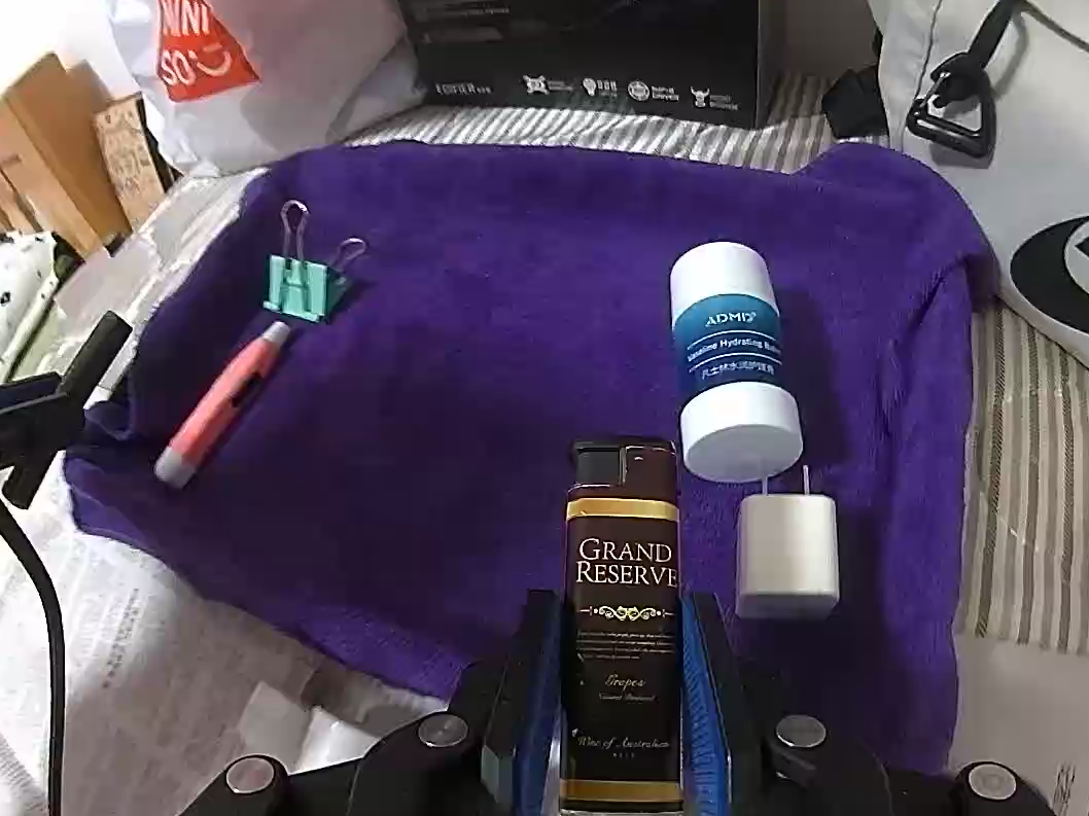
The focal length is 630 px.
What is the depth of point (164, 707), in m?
0.182
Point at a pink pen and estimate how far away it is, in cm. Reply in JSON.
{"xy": [223, 408], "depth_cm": 23.3}
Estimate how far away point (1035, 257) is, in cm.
19.1
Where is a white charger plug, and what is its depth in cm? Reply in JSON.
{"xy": [786, 557], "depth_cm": 16.1}
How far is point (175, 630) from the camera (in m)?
0.198
